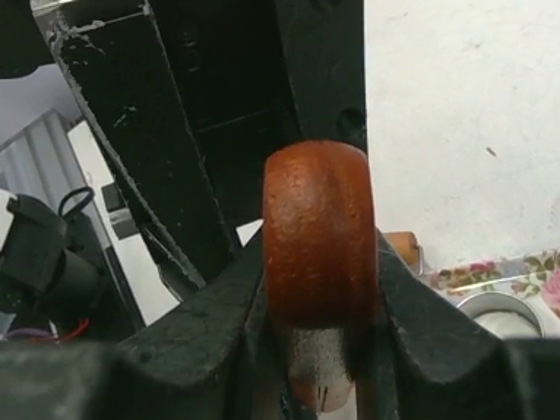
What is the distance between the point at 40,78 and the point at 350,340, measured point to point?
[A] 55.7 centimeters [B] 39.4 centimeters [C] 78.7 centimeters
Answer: [C]
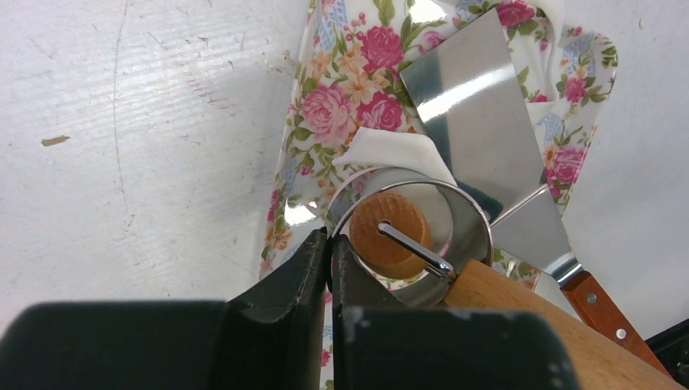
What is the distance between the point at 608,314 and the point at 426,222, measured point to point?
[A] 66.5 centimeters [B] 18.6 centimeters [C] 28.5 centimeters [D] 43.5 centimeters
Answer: [B]
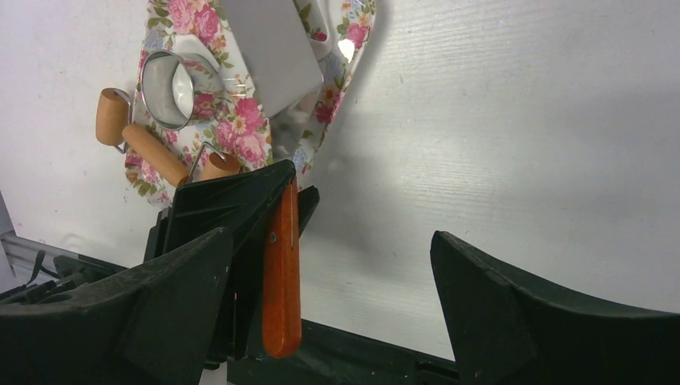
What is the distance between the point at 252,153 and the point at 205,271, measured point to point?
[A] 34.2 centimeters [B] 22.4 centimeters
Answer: [B]
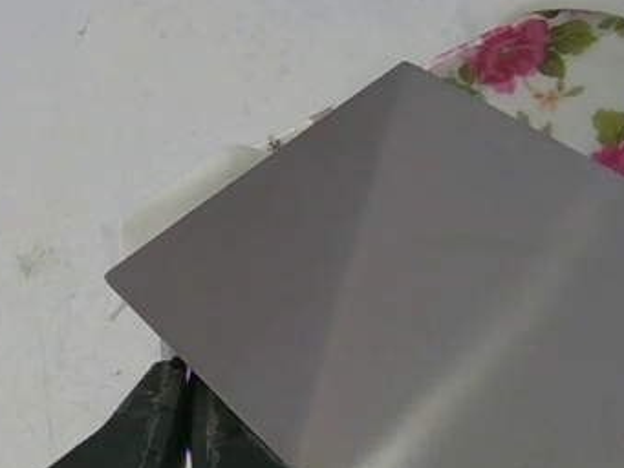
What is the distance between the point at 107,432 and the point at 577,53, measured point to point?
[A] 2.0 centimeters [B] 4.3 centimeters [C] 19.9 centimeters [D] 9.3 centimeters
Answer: [C]
